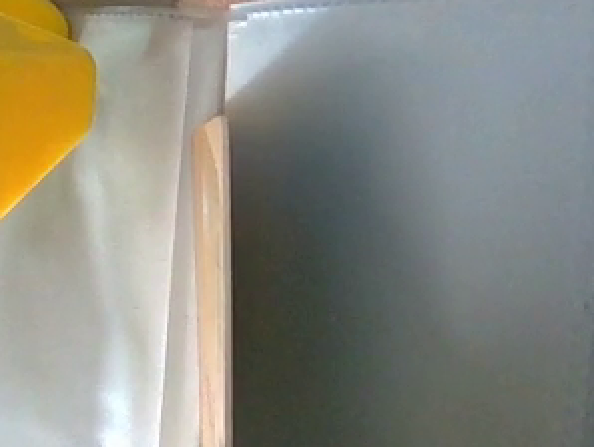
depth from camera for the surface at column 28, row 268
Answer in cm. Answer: 15.9 cm
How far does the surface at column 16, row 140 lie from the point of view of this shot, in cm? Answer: 11.4 cm
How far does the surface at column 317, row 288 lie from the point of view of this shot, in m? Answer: 0.114 m
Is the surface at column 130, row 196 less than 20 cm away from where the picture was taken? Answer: yes
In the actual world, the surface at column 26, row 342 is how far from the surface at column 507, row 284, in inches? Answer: 4.2 in
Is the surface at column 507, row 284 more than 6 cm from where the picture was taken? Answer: yes
